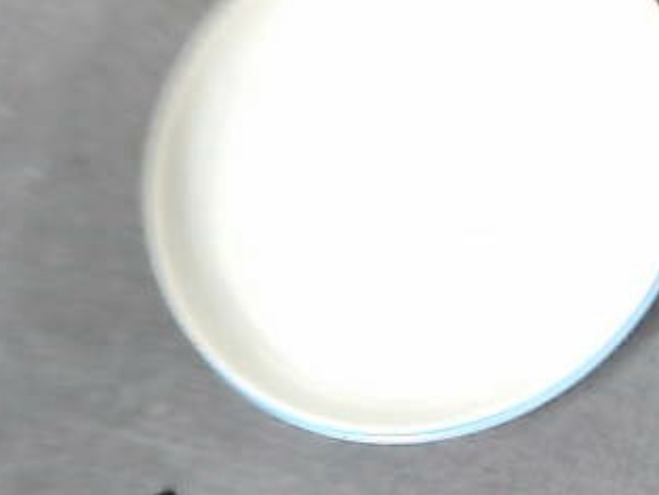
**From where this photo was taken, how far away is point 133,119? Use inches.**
17.0 inches

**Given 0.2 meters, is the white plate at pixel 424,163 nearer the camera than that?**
No

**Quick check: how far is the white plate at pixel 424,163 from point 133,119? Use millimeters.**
137 millimeters

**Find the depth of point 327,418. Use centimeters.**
32.6 centimeters

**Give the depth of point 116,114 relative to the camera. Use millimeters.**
434 millimeters

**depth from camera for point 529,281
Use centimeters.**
33.5 centimeters

